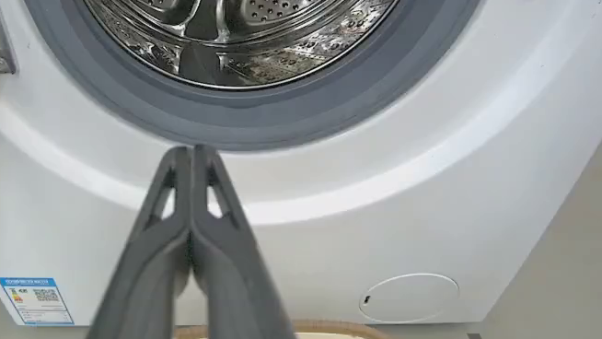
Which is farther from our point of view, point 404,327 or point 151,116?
point 404,327

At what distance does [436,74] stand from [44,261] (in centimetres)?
43.9

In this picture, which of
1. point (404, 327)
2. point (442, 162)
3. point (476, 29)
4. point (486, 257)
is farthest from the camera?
point (404, 327)

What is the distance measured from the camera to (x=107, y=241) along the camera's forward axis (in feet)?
1.483

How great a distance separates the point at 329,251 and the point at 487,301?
23.0 cm

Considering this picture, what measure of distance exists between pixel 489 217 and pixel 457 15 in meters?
0.222

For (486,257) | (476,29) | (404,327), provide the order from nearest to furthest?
(476,29), (486,257), (404,327)

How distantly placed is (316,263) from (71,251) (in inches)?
10.59

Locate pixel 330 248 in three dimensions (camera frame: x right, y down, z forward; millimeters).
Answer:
(27, 83, 499)

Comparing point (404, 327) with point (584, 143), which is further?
point (404, 327)

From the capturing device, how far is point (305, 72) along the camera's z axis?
46.6cm

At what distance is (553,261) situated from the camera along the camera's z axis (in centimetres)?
77.1

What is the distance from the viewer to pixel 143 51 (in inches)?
17.26

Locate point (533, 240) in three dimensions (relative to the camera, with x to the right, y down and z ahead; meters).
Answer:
(0.235, 0.073, 0.532)

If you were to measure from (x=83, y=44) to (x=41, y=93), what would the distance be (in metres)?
0.064

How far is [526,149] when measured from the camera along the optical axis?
0.434 meters

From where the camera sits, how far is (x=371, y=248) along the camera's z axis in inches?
19.96

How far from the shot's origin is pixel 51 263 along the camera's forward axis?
46.8 cm

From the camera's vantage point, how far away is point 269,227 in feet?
1.523

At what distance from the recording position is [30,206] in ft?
1.327

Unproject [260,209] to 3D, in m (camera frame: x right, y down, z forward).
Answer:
(-0.043, 0.041, 0.462)

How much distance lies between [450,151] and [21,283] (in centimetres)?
48.6

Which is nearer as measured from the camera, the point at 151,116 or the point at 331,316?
the point at 151,116
